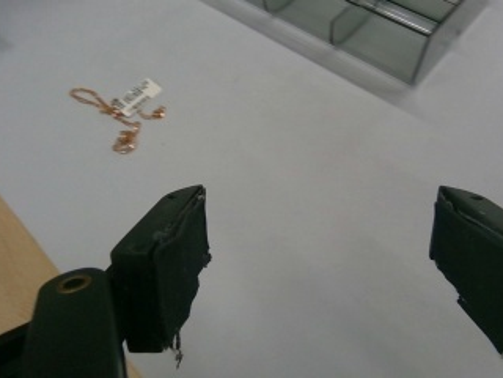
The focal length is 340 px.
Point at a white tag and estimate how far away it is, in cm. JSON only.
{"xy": [143, 92], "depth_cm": 23.0}
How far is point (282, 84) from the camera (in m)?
0.231
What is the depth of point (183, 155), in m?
0.208
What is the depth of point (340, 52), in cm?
24.1
